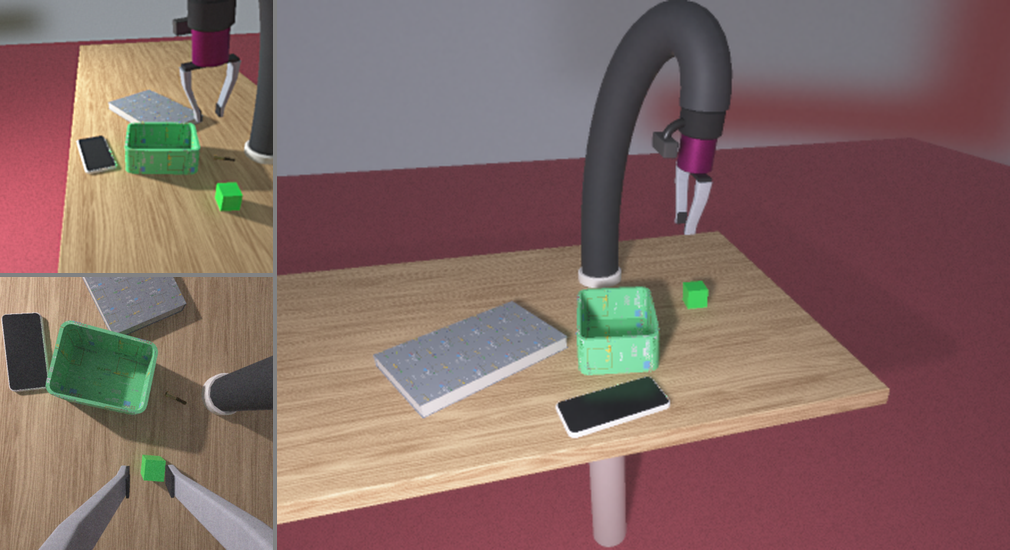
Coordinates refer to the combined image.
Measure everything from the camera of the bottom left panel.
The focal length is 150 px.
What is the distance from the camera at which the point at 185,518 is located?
31.6 centimetres

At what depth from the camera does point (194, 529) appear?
31.8 centimetres

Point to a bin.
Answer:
[102, 368]

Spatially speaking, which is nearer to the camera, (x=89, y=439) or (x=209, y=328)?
(x=89, y=439)

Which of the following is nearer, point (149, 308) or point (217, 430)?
point (149, 308)

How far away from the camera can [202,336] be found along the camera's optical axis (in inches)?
13.30

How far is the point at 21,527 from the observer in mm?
277

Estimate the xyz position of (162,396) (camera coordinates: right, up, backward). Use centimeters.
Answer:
(5.5, 3.8, -32.1)

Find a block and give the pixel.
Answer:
(153, 468)

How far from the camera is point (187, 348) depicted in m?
0.332

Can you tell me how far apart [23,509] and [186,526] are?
0.326m

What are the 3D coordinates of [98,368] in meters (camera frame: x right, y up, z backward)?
(-0.078, 0.094, -0.303)

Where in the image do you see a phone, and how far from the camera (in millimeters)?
[25, 351], 282 millimeters

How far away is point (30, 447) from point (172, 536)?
338mm

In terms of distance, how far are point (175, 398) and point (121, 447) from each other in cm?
15.0

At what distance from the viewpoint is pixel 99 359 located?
30.4cm

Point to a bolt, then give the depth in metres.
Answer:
[175,398], 0.314 metres

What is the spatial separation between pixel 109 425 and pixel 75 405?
7.9 cm

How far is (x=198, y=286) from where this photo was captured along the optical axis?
13.45 inches

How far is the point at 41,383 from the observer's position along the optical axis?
0.930 ft
